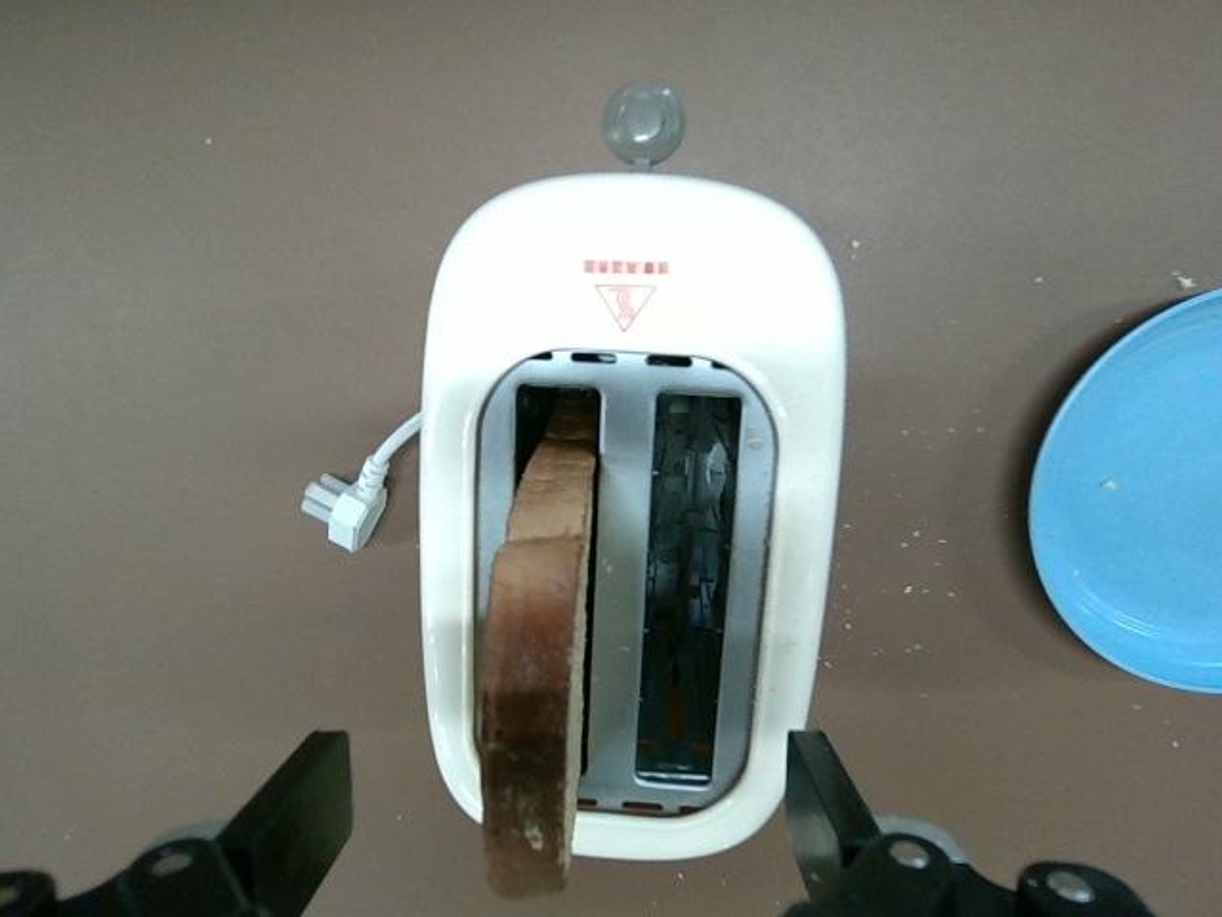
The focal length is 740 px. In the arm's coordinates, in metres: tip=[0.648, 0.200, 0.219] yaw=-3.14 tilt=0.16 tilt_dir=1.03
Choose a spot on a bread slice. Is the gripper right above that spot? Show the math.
Bread slice: pixel (531, 702)
Where the gripper would land: (571, 747)
Offset right in the image ≈ -0.007 m
Offset up in the image ≈ 0.015 m
Image right, in the arm's axes = (cos(yaw), sin(yaw)) = (cos(-3.14), sin(-3.14)) = (-1.000, -0.002)
Image up, in the arm's axes = (-sin(yaw), cos(yaw)) = (0.002, -1.000)
Move = offset right · image right + offset up · image up = -0.007 · (-1.000, -0.002) + 0.015 · (0.002, -1.000) = (0.007, -0.015) m
Goal = tip + move = (0.648, 0.200) + (0.007, -0.015) = (0.655, 0.185) m
Distance to move = √(0.007² + (-0.015)²) = 0.017 m
Lined up (within 0.02 m)? 0.017 < 0.02, so yes
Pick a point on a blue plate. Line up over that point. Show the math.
Blue plate: pixel (1127, 488)
Where the gripper would land: (571, 747)
Offset right in the image ≈ 0.243 m
Offset up in the image ≈ 0.003 m
Image right, in the arm's axes = (cos(yaw), sin(yaw)) = (cos(-3.14), sin(-3.14)) = (-1.000, -0.002)
Image up, in the arm's axes = (-sin(yaw), cos(yaw)) = (0.002, -1.000)
Move = offset right · image right + offset up · image up = 0.243 · (-1.000, -0.002) + 0.003 · (0.002, -1.000) = (-0.243, -0.003) m
Goal = tip + move = (0.648, 0.200) + (-0.243, -0.003) = (0.405, 0.197) m
Distance to move = √((-0.243)² + (-0.003)²) = 0.243 m
Lined up before moving (within 0.02 m)? 0.243 ≥ 0.02, so no
